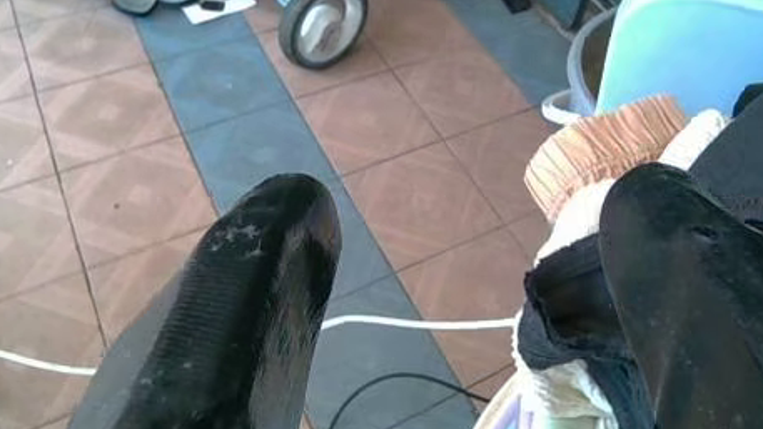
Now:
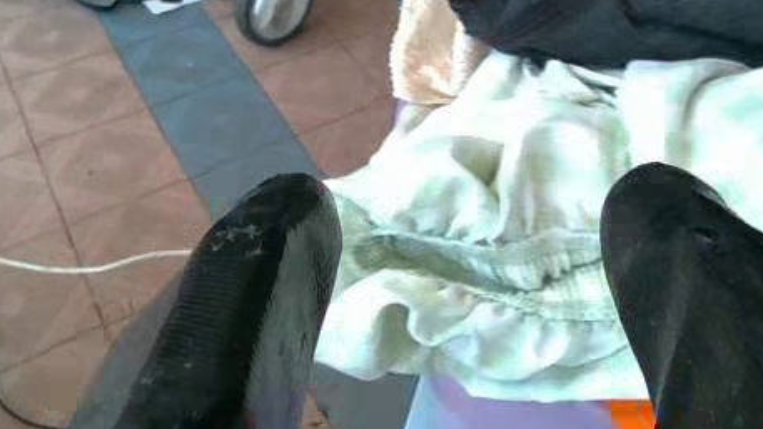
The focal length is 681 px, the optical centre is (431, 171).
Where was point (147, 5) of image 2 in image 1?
[186, 13]
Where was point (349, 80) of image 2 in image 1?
[400, 116]
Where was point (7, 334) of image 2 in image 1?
[13, 396]
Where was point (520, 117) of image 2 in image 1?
out of view
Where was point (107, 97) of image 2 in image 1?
[138, 119]
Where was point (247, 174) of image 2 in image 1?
hidden
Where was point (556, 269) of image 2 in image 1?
out of view
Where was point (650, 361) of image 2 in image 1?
on the gripper
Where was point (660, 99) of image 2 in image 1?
out of view
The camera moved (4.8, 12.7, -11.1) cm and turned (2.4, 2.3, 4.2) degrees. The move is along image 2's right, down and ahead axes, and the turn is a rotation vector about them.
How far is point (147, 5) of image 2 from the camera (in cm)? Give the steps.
Match in image 1: (186, 13)
Lens distortion: small
With the camera's turn undone = (186, 13) rotated by (-2.4, -2.3, -4.2) degrees = (147, 60)
Parallax in y = 60 - 5 = 55 px
Pixels from centre = 60 - 171 = -111 px
Depth = (focal length * move down - pixels from centre * move ahead) / parallax = (681 * 12.7 - (-111) * (-11.1)) / 55 = (8648.7 - 1232.1) / 55 = 7416.6 / 55 = 134.8 cm
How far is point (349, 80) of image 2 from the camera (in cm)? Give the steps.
Match in image 1: (400, 116)
Lens distortion: small
With the camera's turn undone = (400, 116) rotated by (-2.4, -2.3, -4.2) degrees = (370, 148)
Parallax in y = 148 - 80 = 68 px
Pixels from centre = 148 - 171 = -23 px
Depth = (focal length * move down - pixels from centre * move ahead) / parallax = (681 * 12.7 - (-23) * (-11.1)) / 68 = (8648.7 - 255.3) / 68 = 8393.4 / 68 = 123.4 cm
